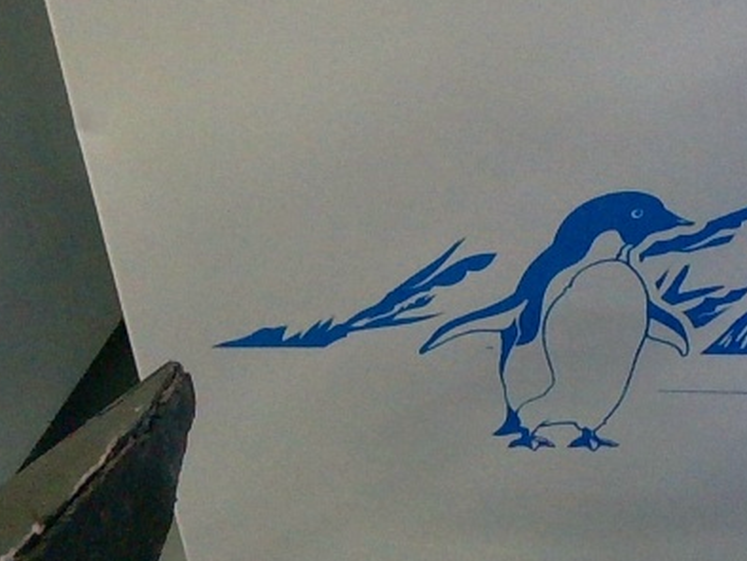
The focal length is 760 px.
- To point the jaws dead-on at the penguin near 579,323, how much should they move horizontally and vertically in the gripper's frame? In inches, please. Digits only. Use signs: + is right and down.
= [+2.0, +4.2]
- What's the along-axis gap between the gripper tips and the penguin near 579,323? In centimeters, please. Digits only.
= 16.0
